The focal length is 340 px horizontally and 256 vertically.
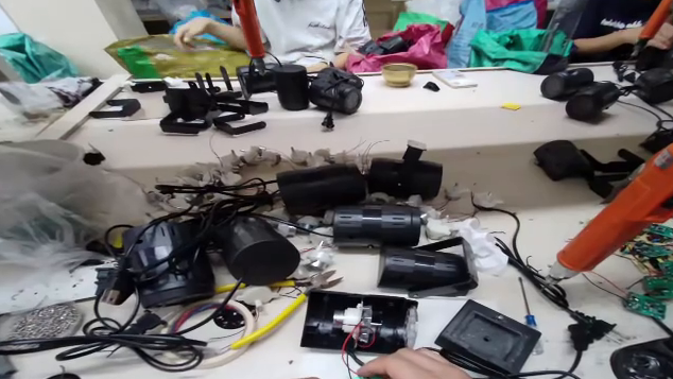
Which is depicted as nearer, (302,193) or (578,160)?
(302,193)

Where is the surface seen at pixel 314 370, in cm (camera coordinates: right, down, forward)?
(-2.3, 23.6, 29.6)

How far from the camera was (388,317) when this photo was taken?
339 millimetres

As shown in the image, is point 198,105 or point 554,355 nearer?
point 554,355

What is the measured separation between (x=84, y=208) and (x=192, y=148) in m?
0.280

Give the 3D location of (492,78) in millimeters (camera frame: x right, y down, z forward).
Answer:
(462, -421, 1059)

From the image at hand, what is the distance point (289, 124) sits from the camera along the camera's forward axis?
0.814 meters

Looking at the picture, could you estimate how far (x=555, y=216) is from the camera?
0.490 m

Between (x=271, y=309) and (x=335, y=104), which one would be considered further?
(x=335, y=104)

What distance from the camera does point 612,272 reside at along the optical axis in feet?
1.252

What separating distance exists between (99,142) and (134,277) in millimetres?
560

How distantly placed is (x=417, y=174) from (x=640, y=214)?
28.5cm

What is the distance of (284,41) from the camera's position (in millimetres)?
1350

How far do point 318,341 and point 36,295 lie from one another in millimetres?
344

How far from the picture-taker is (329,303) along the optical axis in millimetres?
312

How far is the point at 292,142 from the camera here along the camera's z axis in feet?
2.399

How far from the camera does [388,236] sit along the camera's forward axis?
1.337 feet

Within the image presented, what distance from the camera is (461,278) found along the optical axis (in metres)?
0.364

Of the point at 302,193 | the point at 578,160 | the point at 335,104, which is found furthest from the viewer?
the point at 335,104

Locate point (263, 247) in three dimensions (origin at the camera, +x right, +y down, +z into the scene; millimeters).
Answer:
(-76, 81, 350)

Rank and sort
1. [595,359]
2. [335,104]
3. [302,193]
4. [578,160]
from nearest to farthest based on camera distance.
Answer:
1. [595,359]
2. [302,193]
3. [578,160]
4. [335,104]

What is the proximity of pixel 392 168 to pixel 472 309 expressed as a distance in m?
0.285

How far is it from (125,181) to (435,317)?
1.614ft
